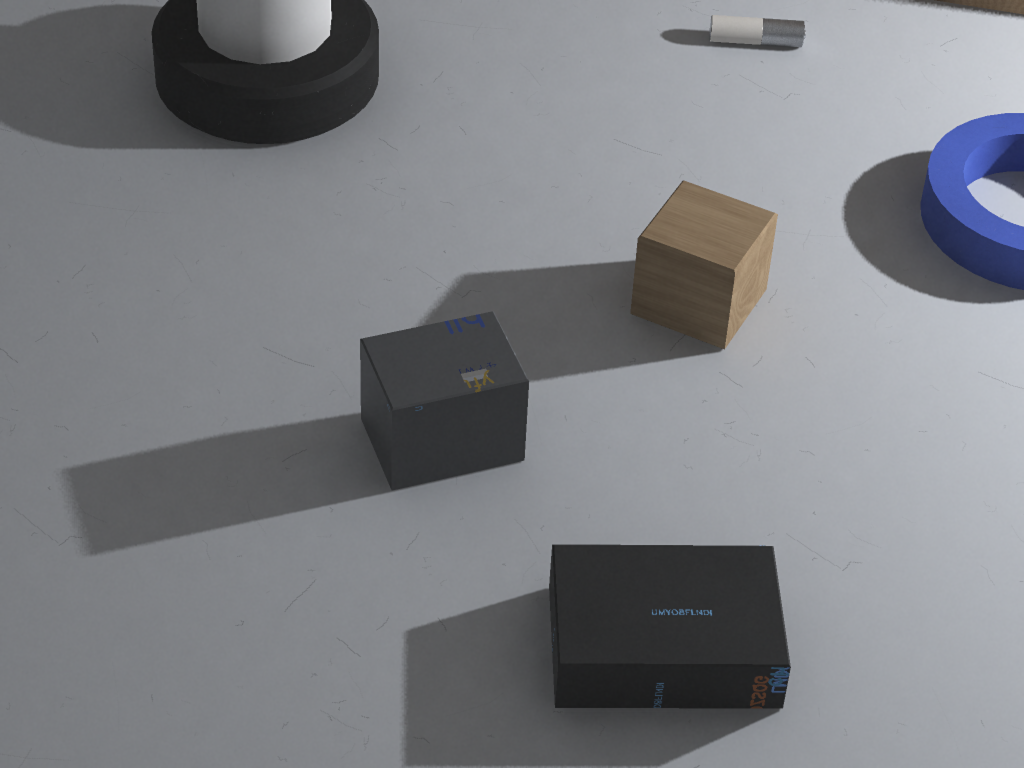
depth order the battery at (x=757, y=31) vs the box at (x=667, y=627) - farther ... The battery
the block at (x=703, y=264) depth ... 41 inches
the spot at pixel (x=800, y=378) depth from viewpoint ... 42 inches
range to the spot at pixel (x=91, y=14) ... 49 inches
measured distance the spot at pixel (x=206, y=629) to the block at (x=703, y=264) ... 11 inches
